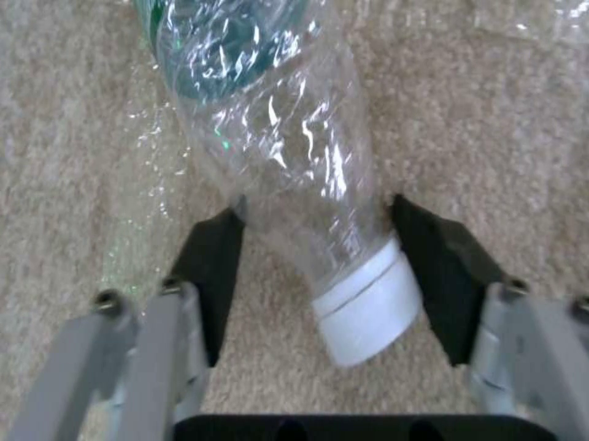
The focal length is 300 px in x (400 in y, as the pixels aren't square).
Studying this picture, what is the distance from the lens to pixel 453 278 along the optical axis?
0.092 metres

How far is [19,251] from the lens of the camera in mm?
169

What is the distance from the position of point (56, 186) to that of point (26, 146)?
2.8 centimetres

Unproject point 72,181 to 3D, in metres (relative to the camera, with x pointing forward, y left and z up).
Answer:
(0.160, 0.117, 0.015)

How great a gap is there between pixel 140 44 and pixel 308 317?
0.129m

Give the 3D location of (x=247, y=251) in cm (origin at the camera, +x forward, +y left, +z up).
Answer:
(13.9, 2.1, -1.1)

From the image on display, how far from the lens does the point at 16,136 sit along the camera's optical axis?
170 mm

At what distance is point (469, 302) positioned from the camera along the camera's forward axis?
85 mm

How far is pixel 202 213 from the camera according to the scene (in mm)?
143

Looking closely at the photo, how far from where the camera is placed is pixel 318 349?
131mm

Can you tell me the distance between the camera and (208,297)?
0.086m

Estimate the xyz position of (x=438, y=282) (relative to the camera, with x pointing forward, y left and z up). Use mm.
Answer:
(99, -48, -16)

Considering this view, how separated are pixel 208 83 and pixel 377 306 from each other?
0.287 feet

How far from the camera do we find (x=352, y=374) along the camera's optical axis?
4.98 inches

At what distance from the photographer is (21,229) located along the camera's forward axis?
0.168 m

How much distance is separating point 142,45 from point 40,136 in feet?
0.238
